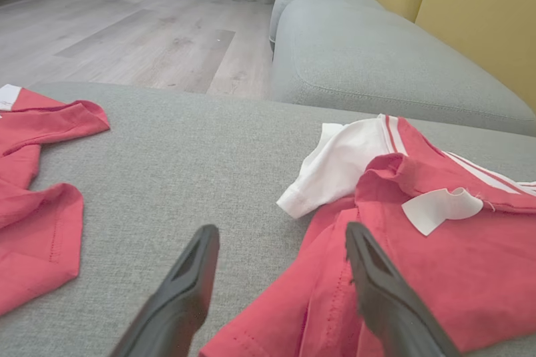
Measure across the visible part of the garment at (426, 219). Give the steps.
Real span ≈ 17.3 cm
Edge pixels: (382, 115), (480, 347)
Apparent span = √((480 - 382)² + (347 - 115)²) = 252 px
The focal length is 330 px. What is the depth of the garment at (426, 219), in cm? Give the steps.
Depth = focal length × real span / apparent span = 330 × 17.3 / 252 = 22.7 cm
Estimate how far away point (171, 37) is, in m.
1.903
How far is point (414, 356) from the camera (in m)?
0.064
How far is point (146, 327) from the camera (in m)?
0.068
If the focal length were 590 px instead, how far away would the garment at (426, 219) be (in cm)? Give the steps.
Depth = focal length × real span / apparent span = 590 × 17.3 / 252 = 40.5 cm
